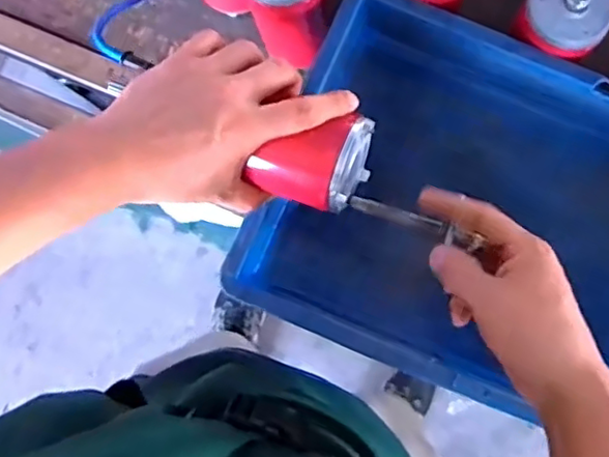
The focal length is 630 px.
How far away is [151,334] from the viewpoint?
145.1cm

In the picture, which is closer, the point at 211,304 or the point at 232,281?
the point at 232,281

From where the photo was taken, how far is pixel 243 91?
0.434 meters

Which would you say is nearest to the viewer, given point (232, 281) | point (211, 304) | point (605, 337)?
point (232, 281)

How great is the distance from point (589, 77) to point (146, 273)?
3.736 feet

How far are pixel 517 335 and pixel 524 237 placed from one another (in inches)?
2.57

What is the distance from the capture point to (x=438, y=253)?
1.448ft

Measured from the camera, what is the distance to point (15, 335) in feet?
4.928

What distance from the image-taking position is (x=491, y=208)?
438 mm

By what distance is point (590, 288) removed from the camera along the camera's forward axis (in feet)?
1.972

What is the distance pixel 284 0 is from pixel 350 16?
0.059 m

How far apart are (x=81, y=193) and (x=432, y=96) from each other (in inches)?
13.49

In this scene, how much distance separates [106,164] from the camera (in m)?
0.420

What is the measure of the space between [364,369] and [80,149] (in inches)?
42.40

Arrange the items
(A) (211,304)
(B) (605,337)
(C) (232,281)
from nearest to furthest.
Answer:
1. (C) (232,281)
2. (B) (605,337)
3. (A) (211,304)

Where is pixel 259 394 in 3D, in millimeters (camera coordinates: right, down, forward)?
(-29, 118, 493)

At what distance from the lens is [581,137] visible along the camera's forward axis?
0.600 metres

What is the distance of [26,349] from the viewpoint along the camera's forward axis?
4.885 ft

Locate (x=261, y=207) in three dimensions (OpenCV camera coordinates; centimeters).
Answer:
(-3.2, -1.9, 52.3)

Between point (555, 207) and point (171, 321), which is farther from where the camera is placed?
point (171, 321)

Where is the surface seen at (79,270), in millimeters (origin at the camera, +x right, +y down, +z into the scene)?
(-478, 81, 1480)

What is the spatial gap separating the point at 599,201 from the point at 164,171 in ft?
1.377

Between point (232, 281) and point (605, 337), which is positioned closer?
point (232, 281)
